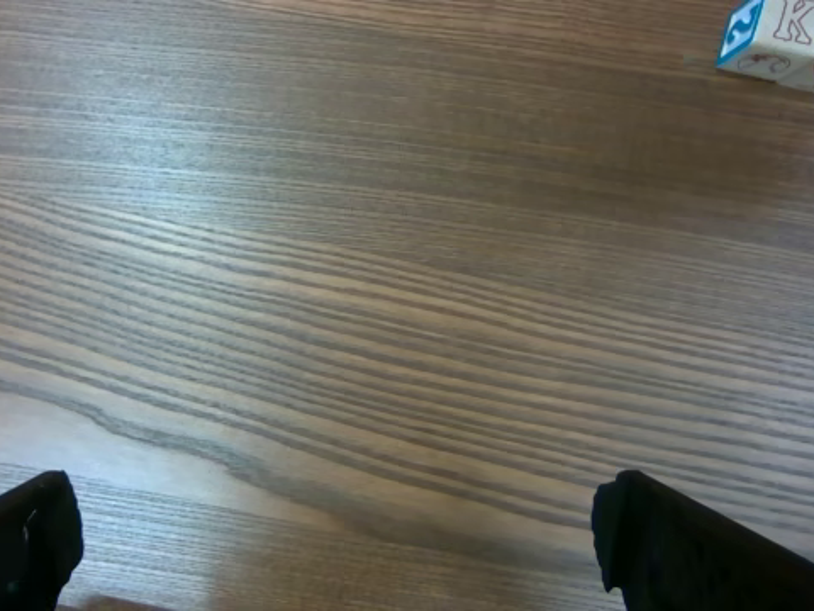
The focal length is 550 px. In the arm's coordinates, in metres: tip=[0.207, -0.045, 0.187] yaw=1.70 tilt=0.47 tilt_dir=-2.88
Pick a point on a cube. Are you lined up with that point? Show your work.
Cube: at (775, 33)
Going straight down, the gripper lands at: (368, 374)
Offset right in the image ~ 0.185 m
Offset up in the image ~ 0.162 m
Image right, in the arm's axes = (cos(yaw), sin(yaw)) = (cos(1.70), sin(1.70)) = (-0.129, 0.992)
Image up, in the arm's axes = (-sin(yaw), cos(yaw)) = (-0.992, -0.129)
Move = offset right * image right + offset up * image up = 0.185 * (-0.129, 0.992) + 0.162 * (-0.992, -0.129) = (-0.185, 0.163) m
Goal = tip + move = (0.207, -0.045) + (-0.185, 0.163) = (0.022, 0.118) m
Distance to move = sqrt((-0.185)**2 + 0.163**2) = 0.247 m
Lined up (within 0.02 m)? 0.247 >= 0.02, so no
